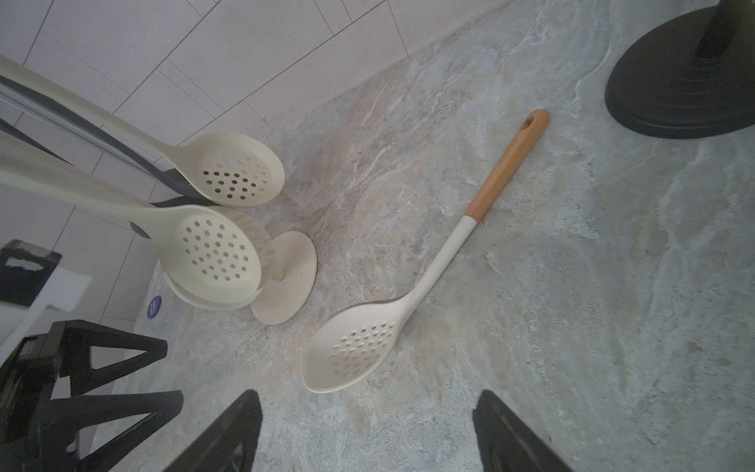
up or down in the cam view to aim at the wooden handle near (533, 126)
Up.
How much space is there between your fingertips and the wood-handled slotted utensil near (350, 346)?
Around 20.0 cm.
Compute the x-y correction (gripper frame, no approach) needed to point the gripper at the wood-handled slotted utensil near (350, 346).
1.9 cm to the left; 12.9 cm down.
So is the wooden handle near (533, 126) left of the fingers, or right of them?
Right.
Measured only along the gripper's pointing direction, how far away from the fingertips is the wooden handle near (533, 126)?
Around 23.4 cm.
